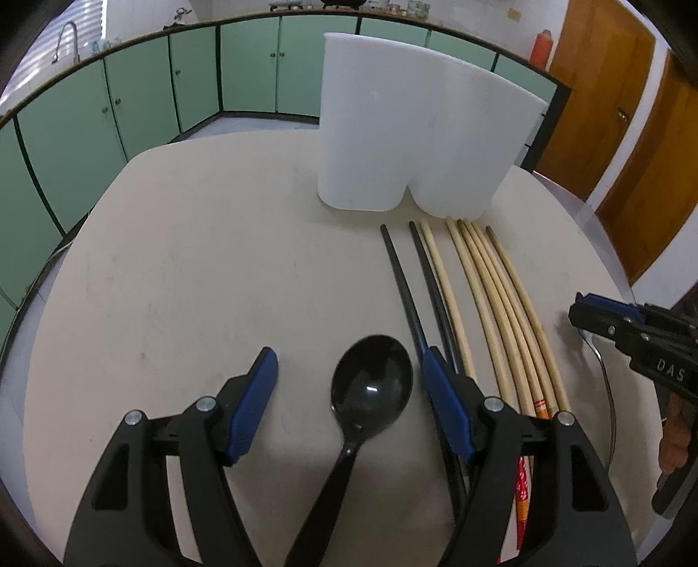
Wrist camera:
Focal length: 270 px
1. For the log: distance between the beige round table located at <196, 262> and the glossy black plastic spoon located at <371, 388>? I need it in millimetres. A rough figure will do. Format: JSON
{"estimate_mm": 127}
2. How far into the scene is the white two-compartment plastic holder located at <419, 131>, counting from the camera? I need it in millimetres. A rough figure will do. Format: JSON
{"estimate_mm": 139}
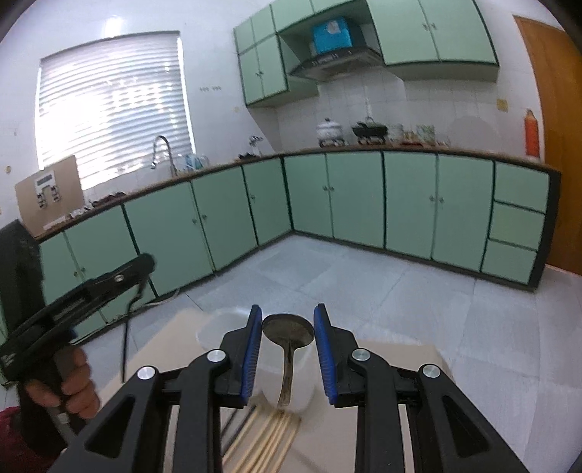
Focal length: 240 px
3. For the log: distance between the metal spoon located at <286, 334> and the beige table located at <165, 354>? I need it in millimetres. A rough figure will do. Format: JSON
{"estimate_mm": 420}
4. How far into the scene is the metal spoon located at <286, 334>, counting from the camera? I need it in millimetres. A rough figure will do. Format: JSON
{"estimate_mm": 118}
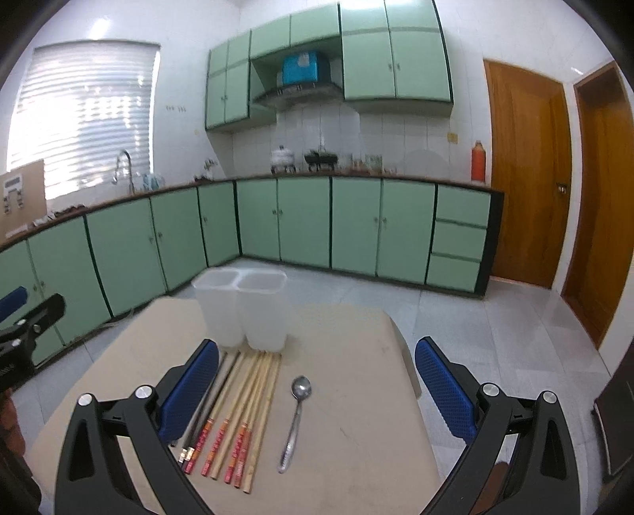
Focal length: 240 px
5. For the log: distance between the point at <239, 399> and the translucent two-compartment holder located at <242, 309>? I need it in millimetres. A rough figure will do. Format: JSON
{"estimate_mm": 141}
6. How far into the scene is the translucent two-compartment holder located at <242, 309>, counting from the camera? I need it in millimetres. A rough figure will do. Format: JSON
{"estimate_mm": 367}
